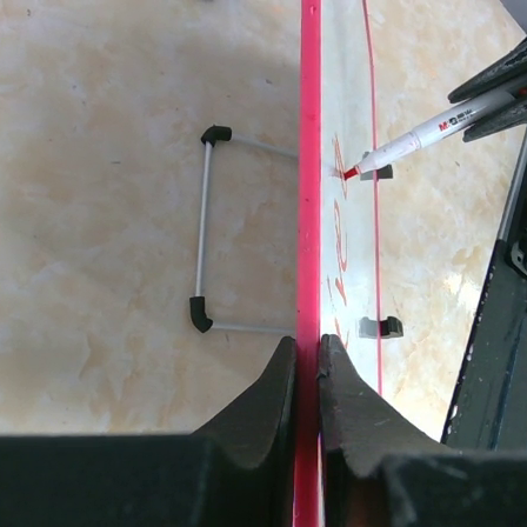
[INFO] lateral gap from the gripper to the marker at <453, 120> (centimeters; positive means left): -6.0
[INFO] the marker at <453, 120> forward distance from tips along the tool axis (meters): 0.108
